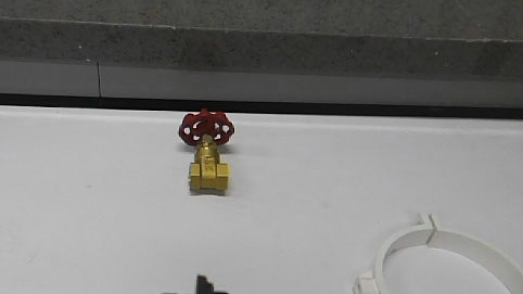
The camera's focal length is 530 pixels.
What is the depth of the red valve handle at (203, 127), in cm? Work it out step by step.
Physical span ≈ 5.1 cm
Endpoints: (179, 128), (233, 126)
Span in the image = √((233 - 179)² + (128 - 126)²) = 54 px
Depth = focal length × physical span / span in the image = 530 × 5.1 / 54 = 50.1 cm
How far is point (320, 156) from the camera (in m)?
0.522
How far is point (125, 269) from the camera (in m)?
0.417
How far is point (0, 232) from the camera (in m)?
0.435
